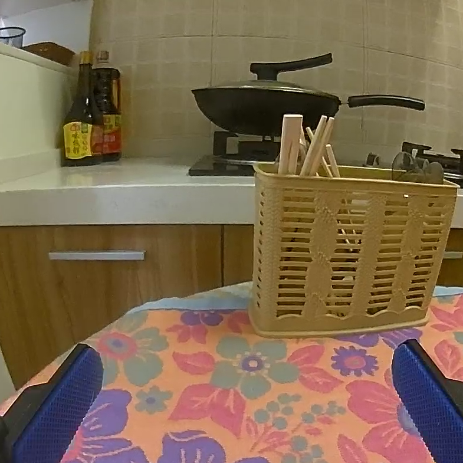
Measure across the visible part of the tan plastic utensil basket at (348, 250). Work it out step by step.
Physical size ≈ 16.0 cm
Edges: (349, 332), (356, 167)
Size in the image = √((356 − 349)² + (332 − 167)²) = 165 px
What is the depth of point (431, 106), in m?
1.001
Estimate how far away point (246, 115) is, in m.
0.648
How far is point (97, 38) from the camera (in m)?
0.875
